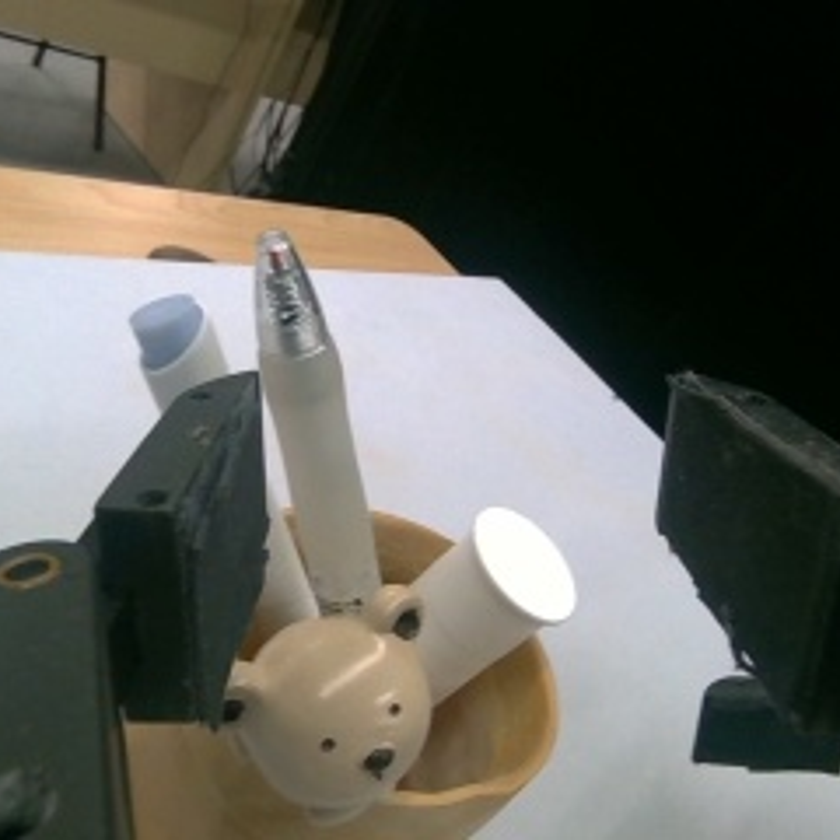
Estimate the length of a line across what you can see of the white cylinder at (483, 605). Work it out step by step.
Physical size ≈ 2.4 cm
Opposite edges: (448, 551), (513, 650)
Size in pixels = sqrt((513 - 448)^2 + (650 - 551)^2) = 118 px
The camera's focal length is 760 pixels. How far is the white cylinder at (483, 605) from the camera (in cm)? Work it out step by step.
Depth = focal length * physical size / size in pixels = 760 * 2.4 / 118 = 15.5 cm
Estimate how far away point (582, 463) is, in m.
0.417
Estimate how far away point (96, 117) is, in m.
1.976
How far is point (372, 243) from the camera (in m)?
0.548
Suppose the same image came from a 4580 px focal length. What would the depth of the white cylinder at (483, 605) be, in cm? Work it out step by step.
Depth = focal length * physical size / size in pixels = 4580 * 2.4 / 118 = 93.2 cm
